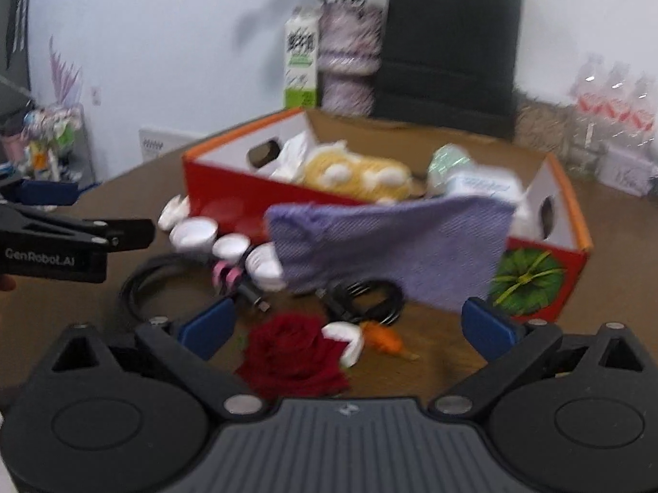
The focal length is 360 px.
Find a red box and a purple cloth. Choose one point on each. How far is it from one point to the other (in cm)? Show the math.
Red box: pixel (215, 190), depth ≈ 28.7 cm
Purple cloth: pixel (388, 248), depth ≈ 22.4 cm
Offset in the image plane ≈ 14.4 cm
Depth offset = 28.7 − 22.4 = 6.3 cm
Distance = √(offset in the image plane² + depth offset²) = √(14.4² + 6.3²) = 15.7 cm
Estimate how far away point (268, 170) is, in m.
0.39
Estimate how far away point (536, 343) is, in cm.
7.6
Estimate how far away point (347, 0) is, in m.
0.61
